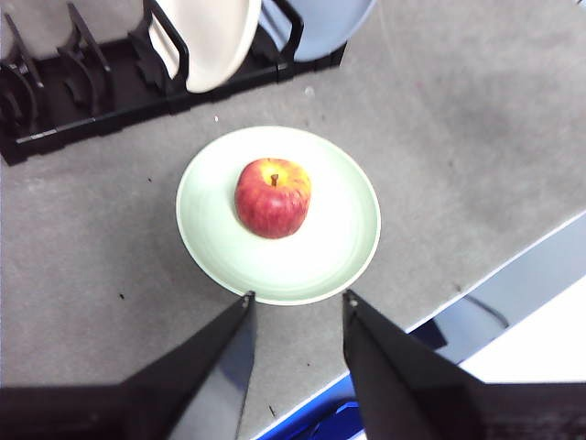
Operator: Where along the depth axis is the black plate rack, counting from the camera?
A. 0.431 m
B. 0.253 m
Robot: A
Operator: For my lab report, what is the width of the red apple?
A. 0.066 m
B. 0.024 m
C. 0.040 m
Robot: A
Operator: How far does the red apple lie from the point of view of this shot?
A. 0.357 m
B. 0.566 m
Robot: A
